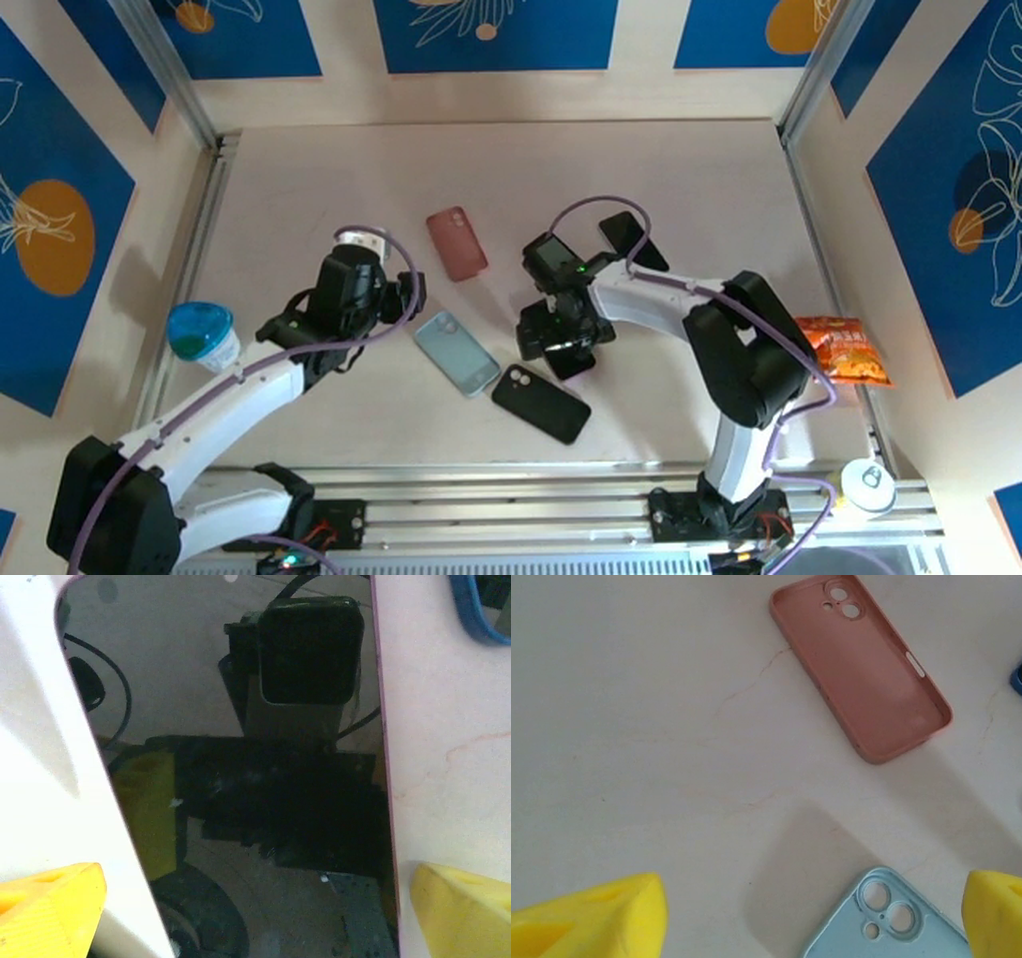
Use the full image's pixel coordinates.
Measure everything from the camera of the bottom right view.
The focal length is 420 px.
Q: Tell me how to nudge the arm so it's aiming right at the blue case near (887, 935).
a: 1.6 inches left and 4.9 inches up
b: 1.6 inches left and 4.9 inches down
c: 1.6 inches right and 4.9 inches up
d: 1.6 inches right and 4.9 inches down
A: d
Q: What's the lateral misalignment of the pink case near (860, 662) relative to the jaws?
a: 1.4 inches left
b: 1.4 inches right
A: b
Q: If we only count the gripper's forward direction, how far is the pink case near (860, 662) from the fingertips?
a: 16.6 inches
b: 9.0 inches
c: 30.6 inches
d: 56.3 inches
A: b
